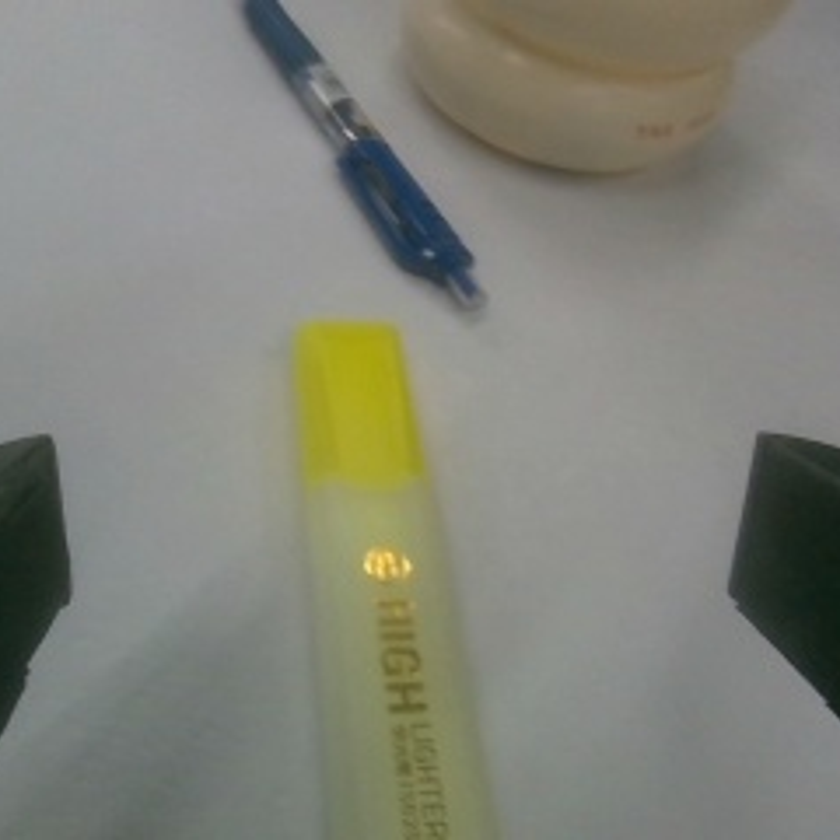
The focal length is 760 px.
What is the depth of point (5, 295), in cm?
17.2
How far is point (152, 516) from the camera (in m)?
0.147
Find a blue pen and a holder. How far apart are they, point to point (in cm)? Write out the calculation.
Blue pen: pixel (372, 166), depth ≈ 20.1 cm
Holder: pixel (582, 89), depth ≈ 20.0 cm
Offset across the image ≈ 5.9 cm
Depth offset = 20.1 - 20.0 = 0.1 cm
Distance = √(offset across the image² + depth offset²) = √(5.9² + 0.1²) = 5.9 cm
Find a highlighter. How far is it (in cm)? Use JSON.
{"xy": [379, 593], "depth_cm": 13.8}
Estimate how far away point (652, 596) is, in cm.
15.3
